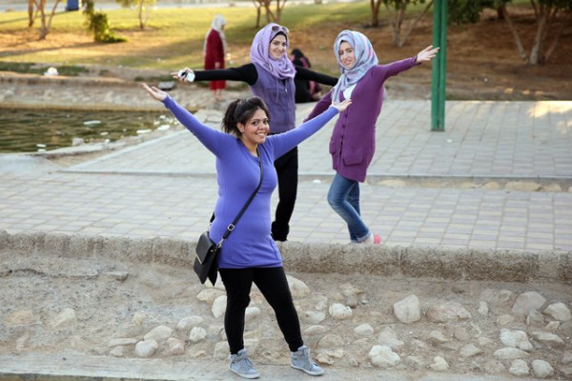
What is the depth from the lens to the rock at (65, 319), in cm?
645.1
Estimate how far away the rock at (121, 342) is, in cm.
616.0
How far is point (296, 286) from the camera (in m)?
6.695
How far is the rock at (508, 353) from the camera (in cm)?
578.5
